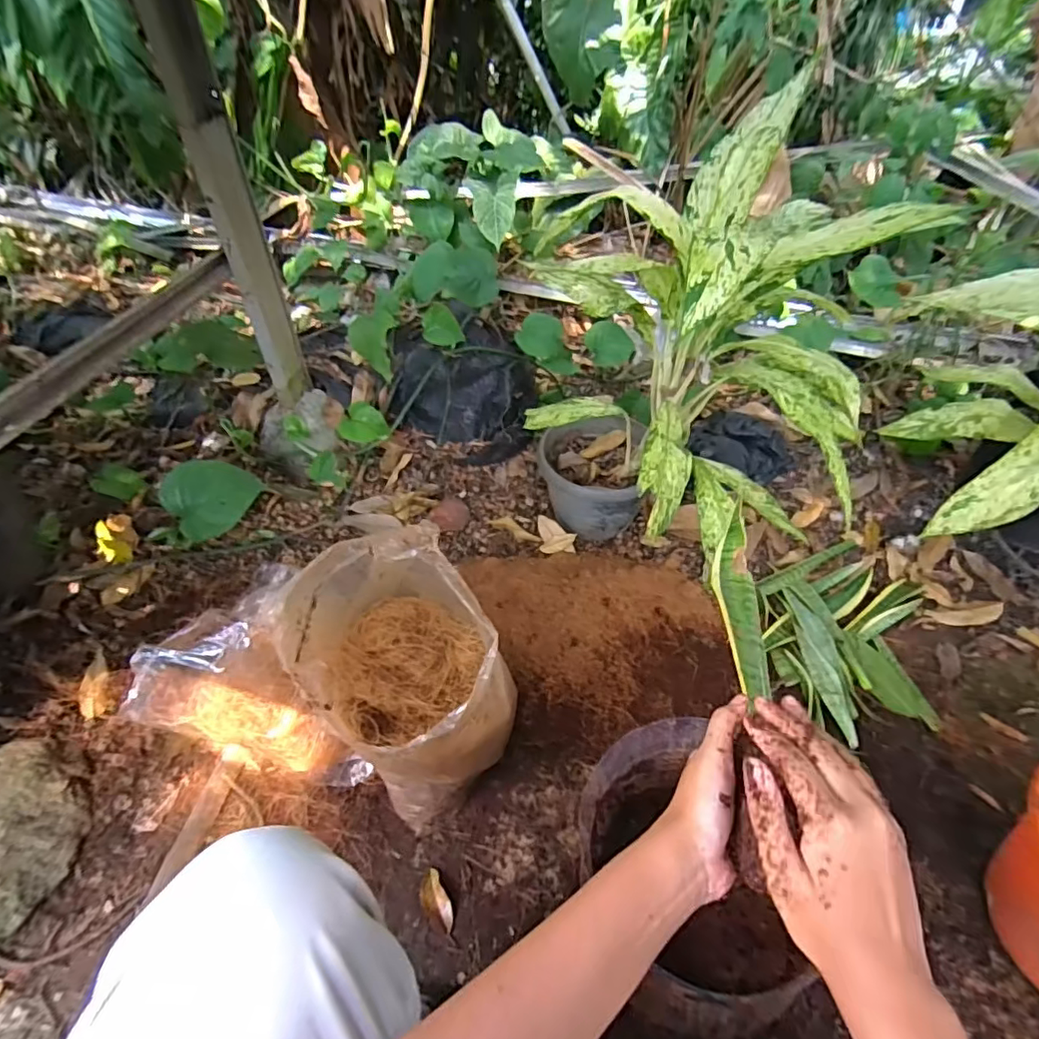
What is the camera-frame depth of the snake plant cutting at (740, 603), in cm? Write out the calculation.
Edges: (735, 511), (769, 696)
Real size across the line of sight: about 18.2 cm
Apparent size = sqrt((769 - 735)^2 + (696 - 511)^2) = 188 px
Focal length: about 560 px
Distance = focal length * real size / apparent size = 560 * 18.2 / 188 = 54.2 cm
